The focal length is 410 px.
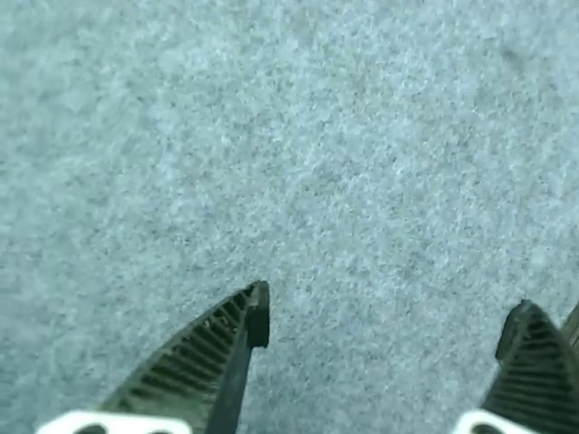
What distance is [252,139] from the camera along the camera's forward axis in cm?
17.1

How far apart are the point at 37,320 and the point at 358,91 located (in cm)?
15.5

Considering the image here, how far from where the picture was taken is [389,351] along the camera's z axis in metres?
0.17

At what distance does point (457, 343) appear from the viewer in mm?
179

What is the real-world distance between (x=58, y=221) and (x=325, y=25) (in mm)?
137

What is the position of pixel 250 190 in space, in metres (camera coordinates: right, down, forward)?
(-0.022, -0.011, 0.167)

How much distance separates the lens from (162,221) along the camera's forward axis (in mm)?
157

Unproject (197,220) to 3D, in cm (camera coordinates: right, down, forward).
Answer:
(-4.1, 0.1, 16.1)

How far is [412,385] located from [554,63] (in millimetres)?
177

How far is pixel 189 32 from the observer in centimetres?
17.0

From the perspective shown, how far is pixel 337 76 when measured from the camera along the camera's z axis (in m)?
0.18

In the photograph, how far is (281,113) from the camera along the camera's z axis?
0.17 meters

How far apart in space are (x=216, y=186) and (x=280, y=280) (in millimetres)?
46

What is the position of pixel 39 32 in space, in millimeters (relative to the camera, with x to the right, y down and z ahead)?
(-100, -71, 155)

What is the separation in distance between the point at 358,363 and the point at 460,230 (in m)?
0.08

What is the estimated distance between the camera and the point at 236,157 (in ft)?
0.55

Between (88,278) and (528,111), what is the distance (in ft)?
0.69

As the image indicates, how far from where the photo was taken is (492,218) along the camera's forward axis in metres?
0.19
